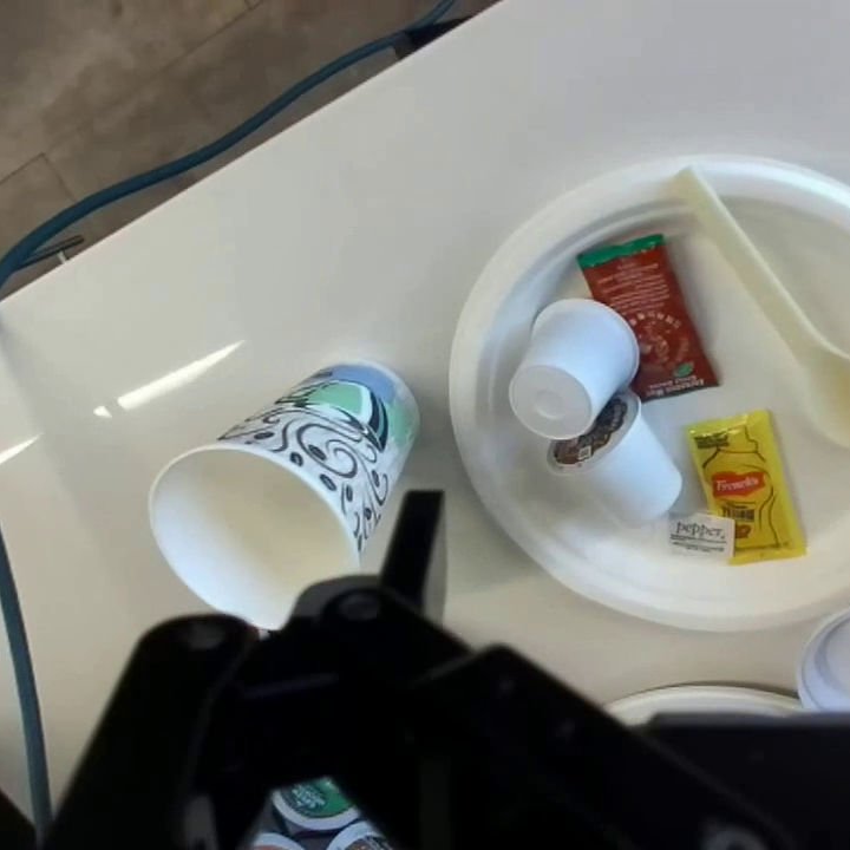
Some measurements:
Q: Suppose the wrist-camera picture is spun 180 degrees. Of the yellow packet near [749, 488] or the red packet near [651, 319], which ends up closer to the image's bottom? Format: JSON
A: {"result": "the red packet"}
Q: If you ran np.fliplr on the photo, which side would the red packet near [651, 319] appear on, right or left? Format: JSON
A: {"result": "left"}
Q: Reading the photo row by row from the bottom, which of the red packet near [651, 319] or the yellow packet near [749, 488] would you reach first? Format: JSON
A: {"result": "the yellow packet"}
